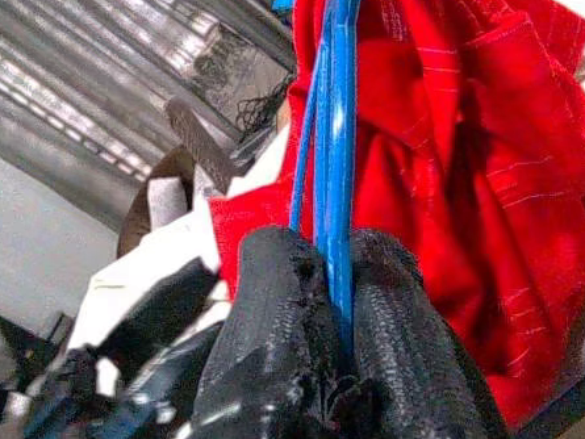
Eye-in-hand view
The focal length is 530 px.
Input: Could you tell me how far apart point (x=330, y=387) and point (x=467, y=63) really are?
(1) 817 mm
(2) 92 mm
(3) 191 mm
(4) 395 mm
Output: 3
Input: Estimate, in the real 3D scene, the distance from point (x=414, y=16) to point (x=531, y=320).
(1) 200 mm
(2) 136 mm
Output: 2
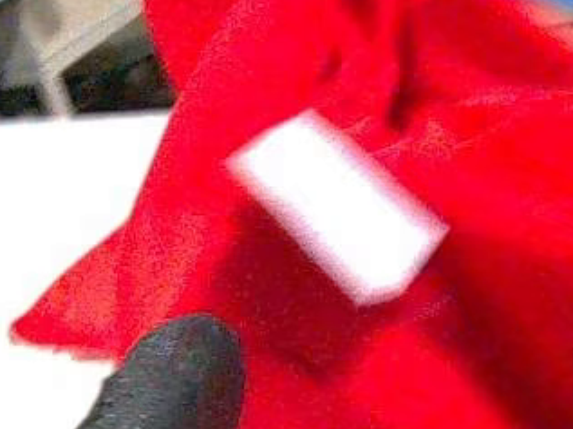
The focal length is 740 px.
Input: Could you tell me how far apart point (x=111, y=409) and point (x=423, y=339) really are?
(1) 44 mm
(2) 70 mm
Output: 2
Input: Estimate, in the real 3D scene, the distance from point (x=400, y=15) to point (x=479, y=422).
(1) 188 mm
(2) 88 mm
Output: 2
